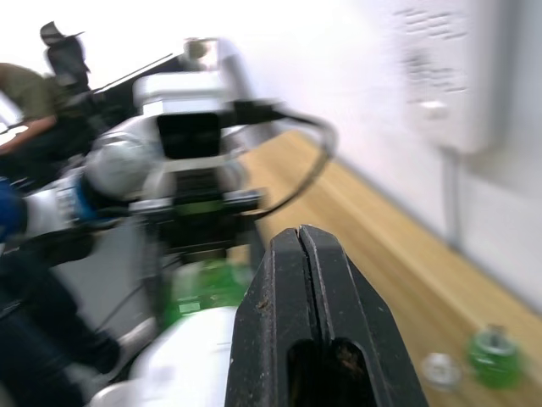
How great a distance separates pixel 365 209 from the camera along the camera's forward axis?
511mm

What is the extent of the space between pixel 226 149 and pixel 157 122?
0.159ft

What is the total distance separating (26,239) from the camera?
34.3cm

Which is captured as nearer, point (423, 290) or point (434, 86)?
point (434, 86)

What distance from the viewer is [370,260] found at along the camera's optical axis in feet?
1.449

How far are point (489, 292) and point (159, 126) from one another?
1.235 feet

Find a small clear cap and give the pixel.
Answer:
(440,369)

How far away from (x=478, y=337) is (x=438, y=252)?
115mm

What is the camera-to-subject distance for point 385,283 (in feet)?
1.342

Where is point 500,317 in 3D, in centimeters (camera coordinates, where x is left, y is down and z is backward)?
(-23.6, 12.0, -33.5)

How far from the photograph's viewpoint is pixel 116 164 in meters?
0.298

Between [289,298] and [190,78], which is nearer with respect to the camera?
[289,298]

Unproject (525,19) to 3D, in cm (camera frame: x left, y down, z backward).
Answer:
(-16.2, -11.5, -20.7)

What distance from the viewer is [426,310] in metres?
0.367

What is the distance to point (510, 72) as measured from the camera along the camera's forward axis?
0.760 feet

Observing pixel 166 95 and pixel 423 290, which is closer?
pixel 166 95

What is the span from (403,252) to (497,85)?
0.243 m

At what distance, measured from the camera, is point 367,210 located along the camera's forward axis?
50.8cm
